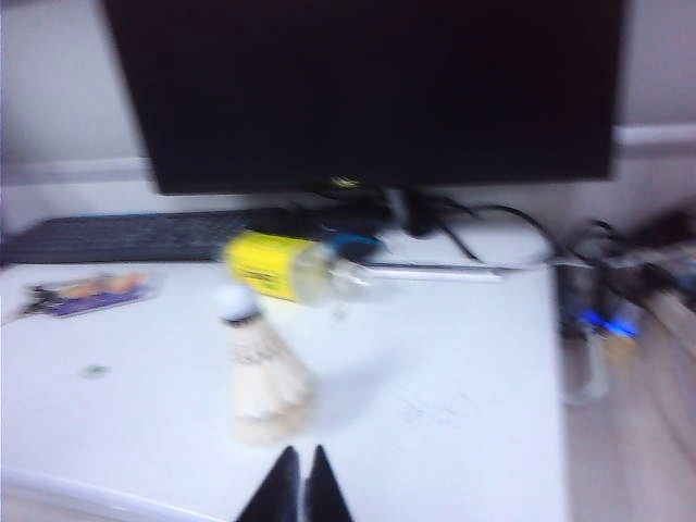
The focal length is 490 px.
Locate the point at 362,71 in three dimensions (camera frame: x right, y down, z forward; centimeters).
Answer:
(0.8, -18.8, 49.7)

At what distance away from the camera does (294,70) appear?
1.698ft

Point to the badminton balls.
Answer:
(258,376)

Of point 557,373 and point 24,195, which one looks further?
point 24,195

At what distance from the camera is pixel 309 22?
491mm

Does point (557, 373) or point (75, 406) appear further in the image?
point (75, 406)

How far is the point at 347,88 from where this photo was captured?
509mm

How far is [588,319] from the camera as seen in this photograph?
46.2cm

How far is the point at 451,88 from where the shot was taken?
0.48m

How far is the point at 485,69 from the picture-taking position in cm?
46.2

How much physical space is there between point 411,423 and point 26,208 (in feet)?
2.71

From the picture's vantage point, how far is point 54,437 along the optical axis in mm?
383

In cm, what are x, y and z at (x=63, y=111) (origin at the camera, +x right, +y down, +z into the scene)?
(-44.8, -22.8, 76.6)

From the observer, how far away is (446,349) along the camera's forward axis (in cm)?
41.2

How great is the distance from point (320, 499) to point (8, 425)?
435mm

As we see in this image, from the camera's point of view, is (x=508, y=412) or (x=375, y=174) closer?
(x=508, y=412)

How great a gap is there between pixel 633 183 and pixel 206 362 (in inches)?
19.70

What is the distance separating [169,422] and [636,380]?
387 mm
